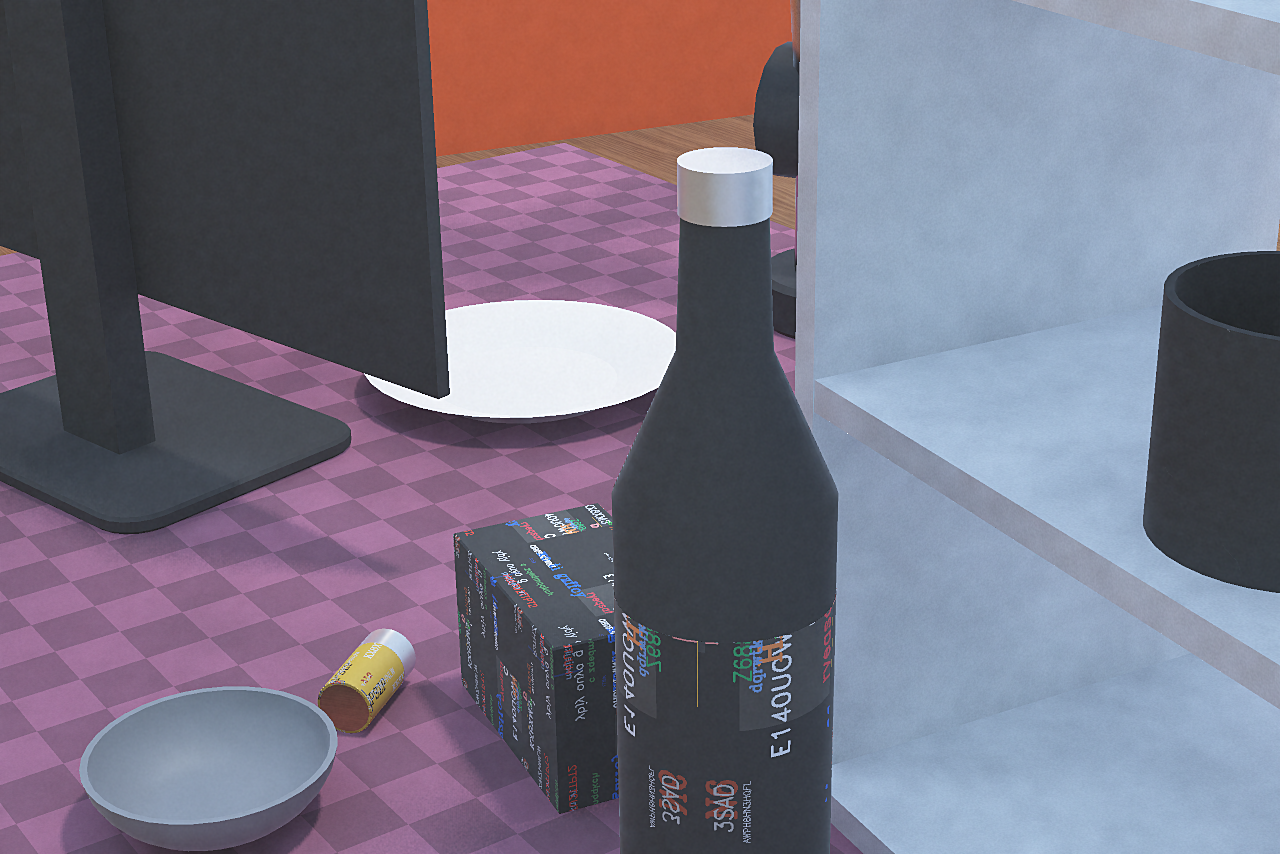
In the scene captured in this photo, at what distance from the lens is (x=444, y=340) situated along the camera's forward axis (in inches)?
38.51

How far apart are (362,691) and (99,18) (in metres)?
0.415

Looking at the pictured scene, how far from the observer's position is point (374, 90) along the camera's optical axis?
0.946m

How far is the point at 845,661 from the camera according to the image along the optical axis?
0.821 m

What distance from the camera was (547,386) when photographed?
1.250m

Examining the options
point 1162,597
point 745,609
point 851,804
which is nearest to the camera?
point 1162,597

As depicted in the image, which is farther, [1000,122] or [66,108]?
[66,108]

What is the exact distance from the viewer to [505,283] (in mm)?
1442

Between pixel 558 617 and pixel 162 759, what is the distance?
18.3 cm

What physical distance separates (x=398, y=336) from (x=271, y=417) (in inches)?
9.16

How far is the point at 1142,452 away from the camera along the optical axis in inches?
27.44

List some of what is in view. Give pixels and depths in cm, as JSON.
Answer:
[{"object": "bowl", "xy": [209, 766], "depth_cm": 86.0}, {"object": "box", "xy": [545, 646], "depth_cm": 80.7}]

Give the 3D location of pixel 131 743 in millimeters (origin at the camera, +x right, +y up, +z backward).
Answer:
(-214, -133, -849)

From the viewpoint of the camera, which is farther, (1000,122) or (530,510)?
(530,510)

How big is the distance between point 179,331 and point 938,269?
28.63 inches

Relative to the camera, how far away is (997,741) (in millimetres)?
852

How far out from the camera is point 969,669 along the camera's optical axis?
0.855 meters

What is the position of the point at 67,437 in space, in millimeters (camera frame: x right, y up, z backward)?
(-333, -6, -1175)
